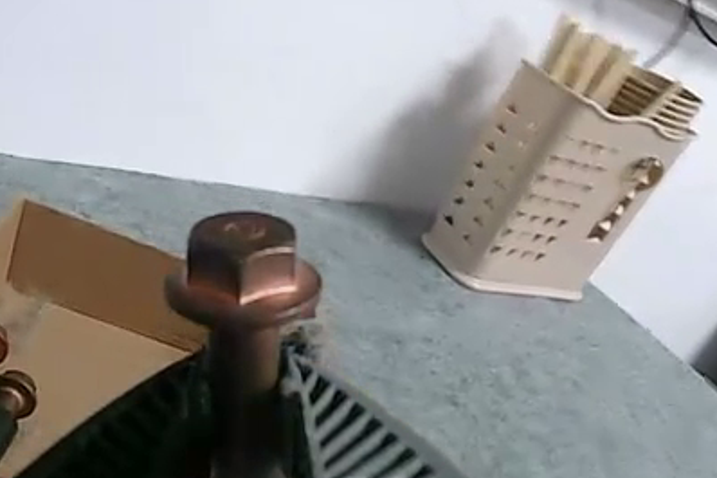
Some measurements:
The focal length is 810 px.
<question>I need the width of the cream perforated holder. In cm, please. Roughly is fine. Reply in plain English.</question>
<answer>Just about 15 centimetres.</answer>
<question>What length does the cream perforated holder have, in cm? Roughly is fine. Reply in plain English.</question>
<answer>That's around 23 centimetres.</answer>
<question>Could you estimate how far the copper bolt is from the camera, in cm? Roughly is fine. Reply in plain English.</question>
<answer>I'd say 11 centimetres.</answer>
